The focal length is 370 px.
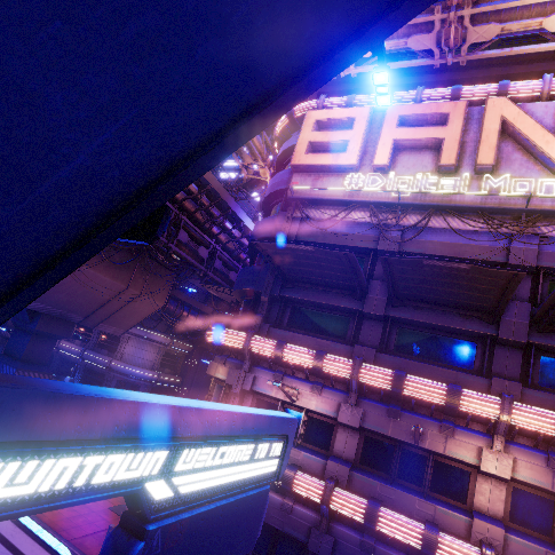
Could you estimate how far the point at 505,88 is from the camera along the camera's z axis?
1688 cm

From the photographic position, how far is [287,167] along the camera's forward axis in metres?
22.6

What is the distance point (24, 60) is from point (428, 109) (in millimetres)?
18259

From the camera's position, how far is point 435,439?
13773mm

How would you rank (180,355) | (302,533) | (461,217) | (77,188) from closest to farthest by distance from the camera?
(77,188), (302,533), (461,217), (180,355)

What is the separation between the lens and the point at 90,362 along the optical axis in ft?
141

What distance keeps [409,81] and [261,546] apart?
24744mm

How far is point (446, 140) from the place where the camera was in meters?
16.1

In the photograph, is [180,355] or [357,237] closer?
[357,237]

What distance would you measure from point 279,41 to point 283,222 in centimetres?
1693

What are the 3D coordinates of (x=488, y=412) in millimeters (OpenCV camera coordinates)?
(7096, 4594, 12906)

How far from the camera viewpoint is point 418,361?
1529 cm

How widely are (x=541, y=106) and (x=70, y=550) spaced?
24887 mm

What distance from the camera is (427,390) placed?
13688mm

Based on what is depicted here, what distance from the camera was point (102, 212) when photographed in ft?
8.93

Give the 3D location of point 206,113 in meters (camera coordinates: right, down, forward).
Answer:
(-0.50, -1.13, 2.51)

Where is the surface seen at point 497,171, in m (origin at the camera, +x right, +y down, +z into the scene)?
(8.84, -4.31, 15.52)

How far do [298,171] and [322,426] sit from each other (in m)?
12.3

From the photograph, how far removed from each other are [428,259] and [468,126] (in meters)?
8.58

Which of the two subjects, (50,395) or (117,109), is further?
(117,109)

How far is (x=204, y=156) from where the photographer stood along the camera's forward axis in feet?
8.80

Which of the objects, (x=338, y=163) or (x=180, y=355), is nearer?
(x=338, y=163)

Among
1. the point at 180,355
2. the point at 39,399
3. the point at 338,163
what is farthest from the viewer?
the point at 180,355
